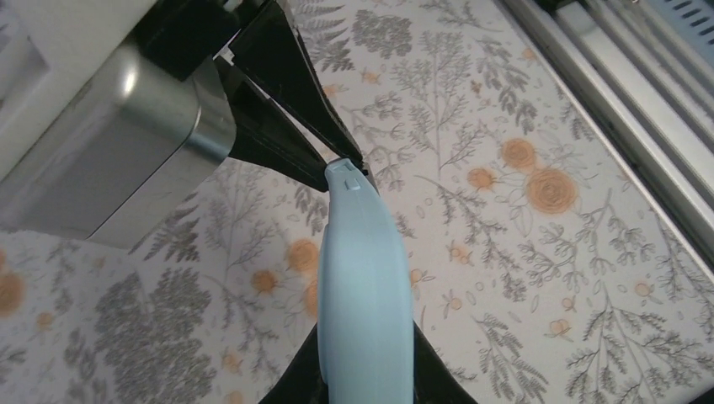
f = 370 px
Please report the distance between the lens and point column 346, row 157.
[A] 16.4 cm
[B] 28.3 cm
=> [A]
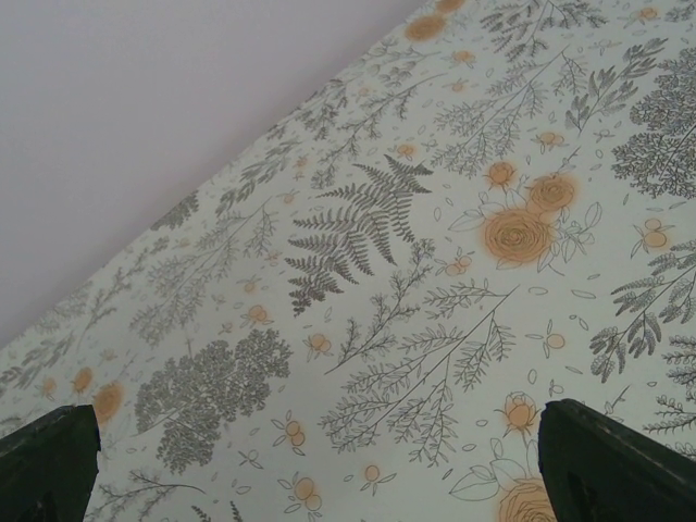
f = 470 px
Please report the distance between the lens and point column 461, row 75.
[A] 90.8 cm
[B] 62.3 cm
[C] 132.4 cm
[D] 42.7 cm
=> [D]
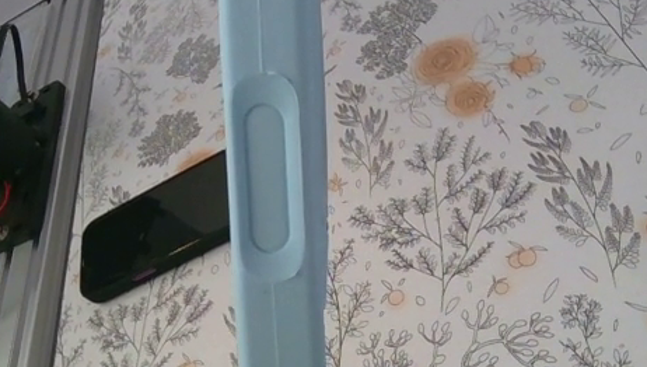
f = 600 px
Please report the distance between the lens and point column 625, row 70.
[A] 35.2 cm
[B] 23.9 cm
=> [A]
